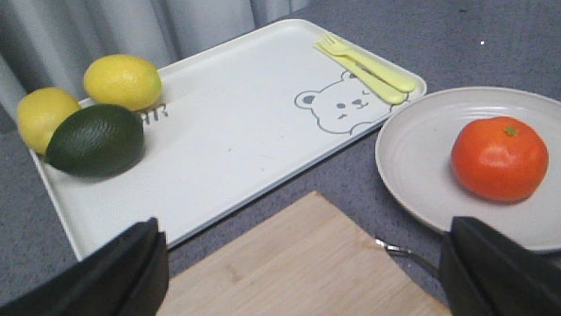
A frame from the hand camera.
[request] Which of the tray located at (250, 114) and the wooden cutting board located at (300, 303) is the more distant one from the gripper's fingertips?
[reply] the tray
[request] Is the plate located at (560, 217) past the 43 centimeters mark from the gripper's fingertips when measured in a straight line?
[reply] no
